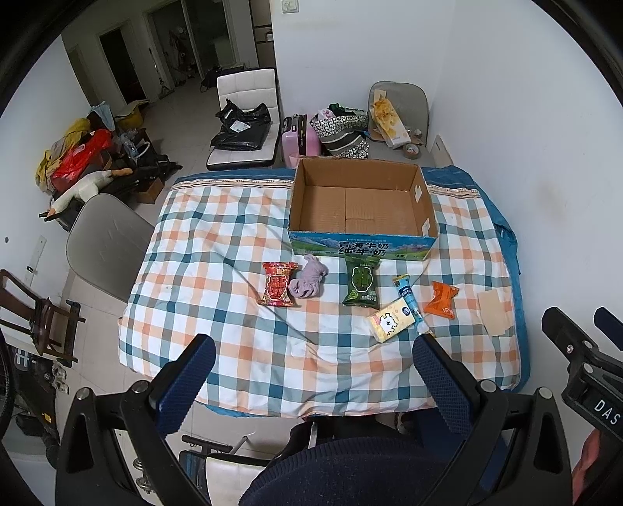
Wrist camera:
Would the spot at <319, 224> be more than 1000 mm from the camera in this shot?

nope

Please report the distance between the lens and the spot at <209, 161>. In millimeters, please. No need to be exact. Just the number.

1216

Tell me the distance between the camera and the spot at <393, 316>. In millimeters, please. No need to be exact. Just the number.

470

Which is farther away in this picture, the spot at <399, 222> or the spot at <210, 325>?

spot at <399, 222>

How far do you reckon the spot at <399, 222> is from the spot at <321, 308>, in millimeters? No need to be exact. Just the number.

313

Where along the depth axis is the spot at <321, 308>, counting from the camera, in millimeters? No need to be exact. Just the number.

521

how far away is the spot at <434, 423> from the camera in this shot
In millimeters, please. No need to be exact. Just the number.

534

